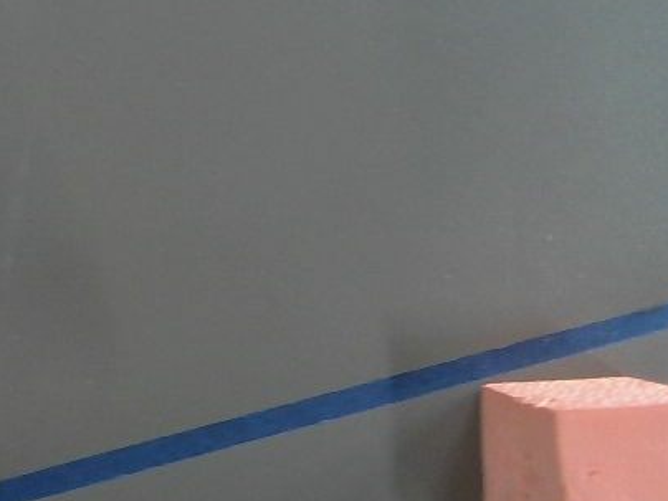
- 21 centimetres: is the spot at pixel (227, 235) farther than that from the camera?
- yep
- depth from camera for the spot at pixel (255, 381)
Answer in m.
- 0.293 metres
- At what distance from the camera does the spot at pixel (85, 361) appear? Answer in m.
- 0.282 metres
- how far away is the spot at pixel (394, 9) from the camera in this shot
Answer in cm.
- 31.2 centimetres
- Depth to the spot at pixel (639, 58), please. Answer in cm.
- 33.1 centimetres
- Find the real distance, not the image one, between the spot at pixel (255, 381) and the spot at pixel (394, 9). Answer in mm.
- 158 millimetres
